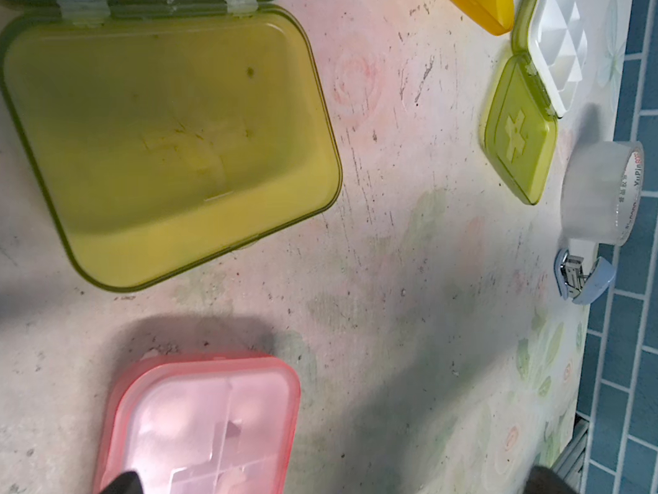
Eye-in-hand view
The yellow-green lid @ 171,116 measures ninety-eight millimetres across.
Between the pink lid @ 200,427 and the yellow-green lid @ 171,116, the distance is ninety-eight millimetres.
